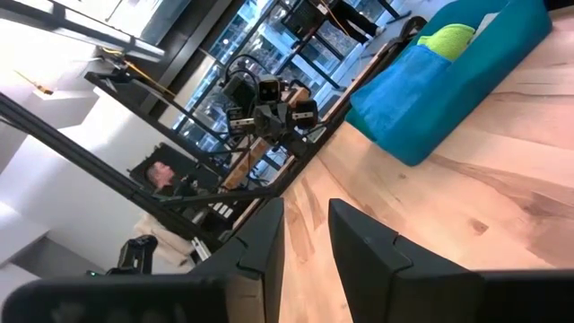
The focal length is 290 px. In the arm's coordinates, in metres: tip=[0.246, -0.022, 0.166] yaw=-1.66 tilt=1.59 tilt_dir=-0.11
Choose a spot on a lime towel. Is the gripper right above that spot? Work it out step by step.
Lime towel: pixel (447, 43)
Where the gripper would land: below the image
Gap right in the image ≈ 0.192 m
Gap up in the image ≈ 0.327 m
Image right, in the arm's axes = (cos(yaw), sin(yaw)) = (cos(-1.66), sin(-1.66)) = (-0.089, -0.996)
Image up, in the arm's axes = (-sin(yaw), cos(yaw)) = (0.996, -0.089)
Move = gap right × image right + gap up × image up = 0.192 × (-0.089, -0.996) + 0.327 × (0.996, -0.089) = (0.309, -0.220) m
Goal = tip + move = (0.246, -0.022) + (0.309, -0.220) = (0.555, -0.242) m
Length of the move = √(0.309² + (-0.220)²) = 0.379 m
Lined up (within 0.02 m)? 0.379 ≥ 0.02, so no
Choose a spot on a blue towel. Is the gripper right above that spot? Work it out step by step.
Blue towel: pixel (383, 100)
Where the gripper would land: below the image
Gap right in the image ≈ 0.086 m
Gap up in the image ≈ 0.361 m
Image right, in the arm's axes = (cos(yaw), sin(yaw)) = (cos(-1.66), sin(-1.66)) = (-0.089, -0.996)
Image up, in the arm's axes = (-sin(yaw), cos(yaw)) = (0.996, -0.089)
Move = gap right × image right + gap up × image up = 0.086 × (-0.089, -0.996) + 0.361 × (0.996, -0.089) = (0.352, -0.118) m
Goal = tip + move = (0.246, -0.022) + (0.352, -0.118) = (0.598, -0.140) m
Length of the move = √(0.352² + (-0.118)²) = 0.371 m
Lined up (within 0.02 m)? 0.371 ≥ 0.02, so no
